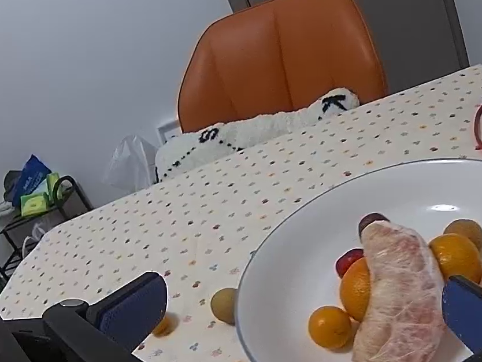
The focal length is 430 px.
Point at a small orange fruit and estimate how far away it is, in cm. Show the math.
Position in the image: (355, 283)
Endpoints: (354, 261), (354, 318)
Apparent size = 318 - 261 = 57 px
True size: about 3.3 cm
Depth = focal length * true size / apparent size = 430 * 3.3 / 57 = 24.9 cm
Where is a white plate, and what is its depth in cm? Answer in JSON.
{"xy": [290, 278], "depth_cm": 28.9}
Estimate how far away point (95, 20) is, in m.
1.586
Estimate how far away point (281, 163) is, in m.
0.507
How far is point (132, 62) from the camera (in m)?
1.682
